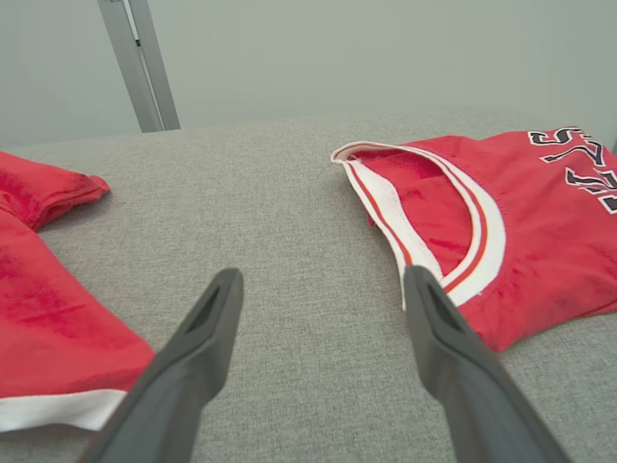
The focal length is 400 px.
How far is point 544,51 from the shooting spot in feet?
2.536

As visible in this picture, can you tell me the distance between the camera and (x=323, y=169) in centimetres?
33.9

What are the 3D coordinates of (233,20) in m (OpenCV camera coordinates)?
(-0.129, -0.360, 0.694)

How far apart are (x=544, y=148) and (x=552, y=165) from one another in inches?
1.48

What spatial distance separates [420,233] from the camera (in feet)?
0.792

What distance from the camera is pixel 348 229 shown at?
0.273 meters

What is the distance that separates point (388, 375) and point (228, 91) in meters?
0.689

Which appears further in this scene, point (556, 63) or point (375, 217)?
point (556, 63)

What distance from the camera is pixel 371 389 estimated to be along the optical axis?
0.609 feet

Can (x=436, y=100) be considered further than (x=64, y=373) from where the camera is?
Yes

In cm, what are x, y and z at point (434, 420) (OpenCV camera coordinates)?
(5.5, 8.3, 17.4)

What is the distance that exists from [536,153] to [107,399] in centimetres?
31.6

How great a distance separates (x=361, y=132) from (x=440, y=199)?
170 mm

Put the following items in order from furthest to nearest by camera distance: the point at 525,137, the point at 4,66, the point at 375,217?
the point at 4,66 → the point at 525,137 → the point at 375,217

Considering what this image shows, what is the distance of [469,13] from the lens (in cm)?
71.9

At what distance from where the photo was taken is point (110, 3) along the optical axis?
655mm

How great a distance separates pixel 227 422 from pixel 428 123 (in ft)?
1.183

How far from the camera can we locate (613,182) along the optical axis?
0.289 meters

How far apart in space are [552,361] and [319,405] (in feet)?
0.380

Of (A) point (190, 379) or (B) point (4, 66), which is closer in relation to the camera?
(A) point (190, 379)

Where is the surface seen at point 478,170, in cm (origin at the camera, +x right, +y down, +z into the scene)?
(11.5, -4.1, 27.6)

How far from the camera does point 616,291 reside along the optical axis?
208mm

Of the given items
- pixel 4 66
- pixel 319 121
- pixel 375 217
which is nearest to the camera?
pixel 375 217
